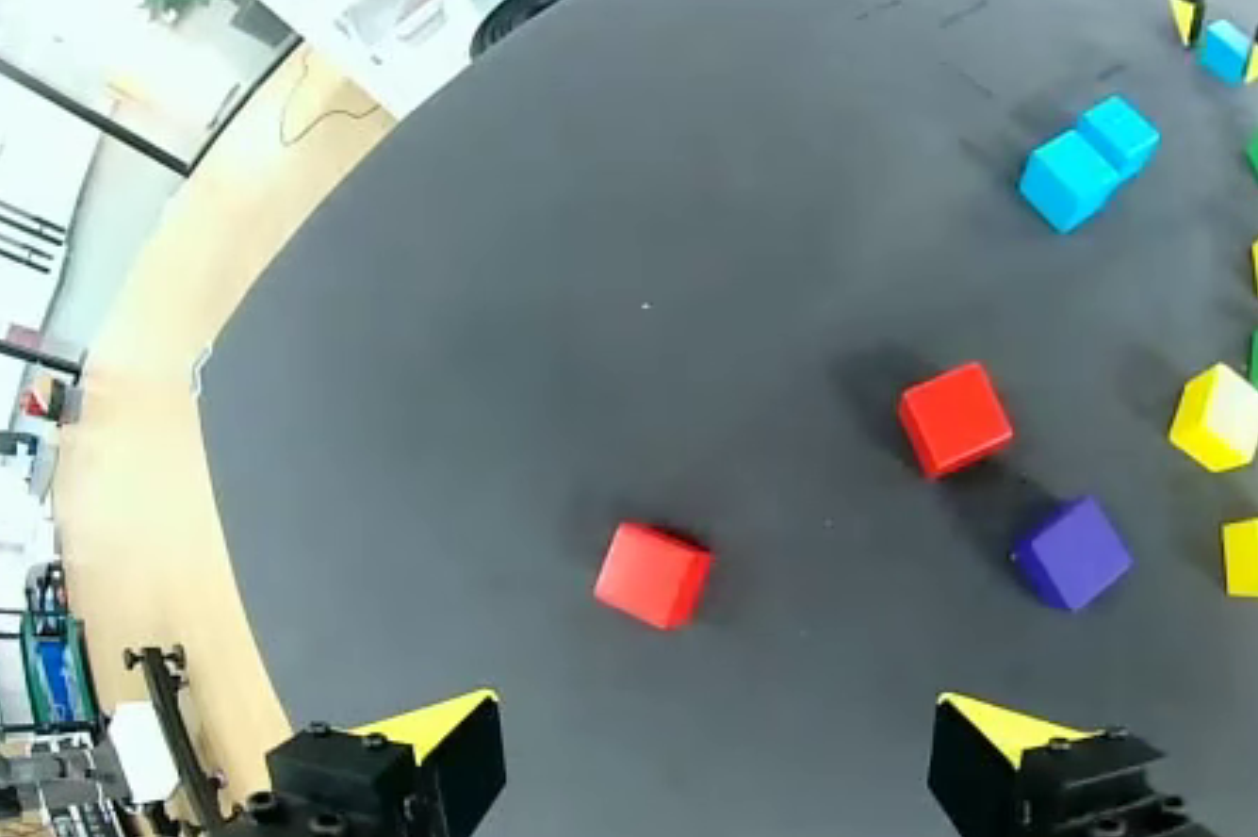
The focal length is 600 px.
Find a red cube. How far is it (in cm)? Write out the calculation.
Location: (651, 575)
Edges: (636, 621), (669, 536)
Apparent span = sqrt((669 - 636)^2 + (621 - 536)^2) = 91 px
Actual span: about 3.3 cm
Distance = focal length * actual span / apparent span = 600 * 3.3 / 91 = 21.8 cm
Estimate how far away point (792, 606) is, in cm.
22.5
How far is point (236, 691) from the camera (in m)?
1.301
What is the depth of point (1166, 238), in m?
0.203
